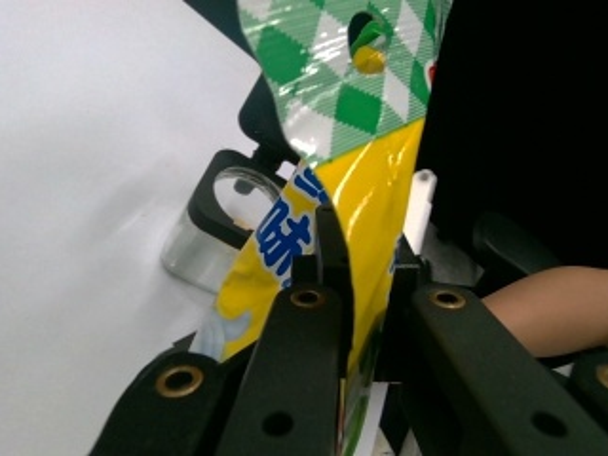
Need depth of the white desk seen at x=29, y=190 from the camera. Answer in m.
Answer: 0.297 m.
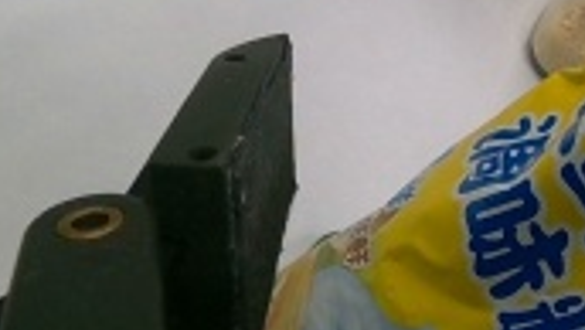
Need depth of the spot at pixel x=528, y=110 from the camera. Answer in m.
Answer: 0.161 m.
